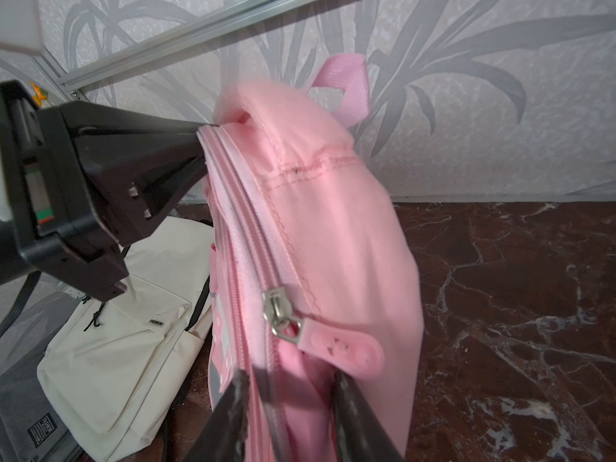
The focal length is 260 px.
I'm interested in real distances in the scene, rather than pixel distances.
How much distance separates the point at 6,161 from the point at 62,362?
575mm

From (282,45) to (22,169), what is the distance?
45.9 cm

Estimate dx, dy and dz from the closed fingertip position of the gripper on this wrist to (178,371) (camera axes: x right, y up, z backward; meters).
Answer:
(-0.214, -0.170, -0.327)

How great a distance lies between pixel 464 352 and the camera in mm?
382

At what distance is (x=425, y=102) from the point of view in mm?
469

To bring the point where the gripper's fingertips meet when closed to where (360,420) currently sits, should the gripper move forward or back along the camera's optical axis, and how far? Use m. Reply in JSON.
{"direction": "back", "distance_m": 0.024}

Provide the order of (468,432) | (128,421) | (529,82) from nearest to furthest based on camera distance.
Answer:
(468,432) → (128,421) → (529,82)

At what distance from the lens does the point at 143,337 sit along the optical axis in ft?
1.51

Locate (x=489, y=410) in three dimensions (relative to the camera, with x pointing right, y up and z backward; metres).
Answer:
(0.223, -0.207, -0.338)

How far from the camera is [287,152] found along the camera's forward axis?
11.1cm

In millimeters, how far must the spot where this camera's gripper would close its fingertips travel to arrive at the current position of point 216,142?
103

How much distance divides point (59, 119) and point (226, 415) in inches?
5.63

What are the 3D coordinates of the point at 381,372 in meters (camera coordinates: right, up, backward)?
(0.022, -0.041, -0.082)

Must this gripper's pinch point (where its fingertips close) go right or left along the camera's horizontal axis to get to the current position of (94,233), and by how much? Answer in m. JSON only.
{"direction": "left", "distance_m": 0.083}

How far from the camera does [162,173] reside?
16.1cm

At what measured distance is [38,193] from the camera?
0.10 metres

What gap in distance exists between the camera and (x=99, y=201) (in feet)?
0.38

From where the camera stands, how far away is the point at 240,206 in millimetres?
98

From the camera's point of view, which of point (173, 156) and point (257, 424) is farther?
point (173, 156)

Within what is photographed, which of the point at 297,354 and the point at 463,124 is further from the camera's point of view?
the point at 463,124

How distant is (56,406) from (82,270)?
0.55 meters

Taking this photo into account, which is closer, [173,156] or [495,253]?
[173,156]

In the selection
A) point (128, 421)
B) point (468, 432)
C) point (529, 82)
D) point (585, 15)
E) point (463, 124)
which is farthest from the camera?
point (463, 124)

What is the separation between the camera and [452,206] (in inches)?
21.30

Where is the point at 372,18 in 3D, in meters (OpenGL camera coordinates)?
(0.096, 0.299, -0.401)

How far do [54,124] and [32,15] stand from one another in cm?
6.1

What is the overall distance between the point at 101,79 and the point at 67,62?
0.09 metres
